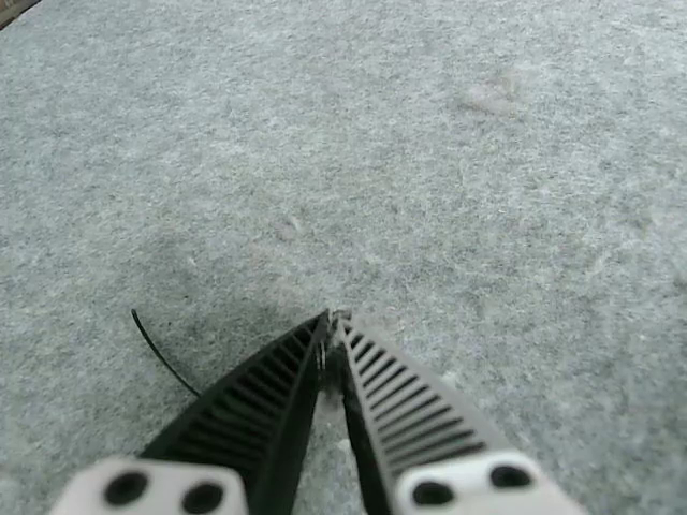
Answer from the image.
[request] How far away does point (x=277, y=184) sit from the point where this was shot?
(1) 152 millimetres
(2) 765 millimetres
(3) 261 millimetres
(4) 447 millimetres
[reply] 3
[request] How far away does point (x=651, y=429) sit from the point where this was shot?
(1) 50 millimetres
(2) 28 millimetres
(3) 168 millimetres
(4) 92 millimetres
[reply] 3
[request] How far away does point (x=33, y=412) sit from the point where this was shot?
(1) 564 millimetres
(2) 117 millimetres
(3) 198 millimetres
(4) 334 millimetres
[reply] 3
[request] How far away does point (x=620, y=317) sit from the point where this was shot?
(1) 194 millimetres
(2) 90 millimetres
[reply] 1
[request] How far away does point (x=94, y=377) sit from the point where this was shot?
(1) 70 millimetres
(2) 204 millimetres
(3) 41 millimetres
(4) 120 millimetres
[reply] 2
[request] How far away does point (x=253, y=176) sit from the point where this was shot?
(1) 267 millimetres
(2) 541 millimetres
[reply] 1
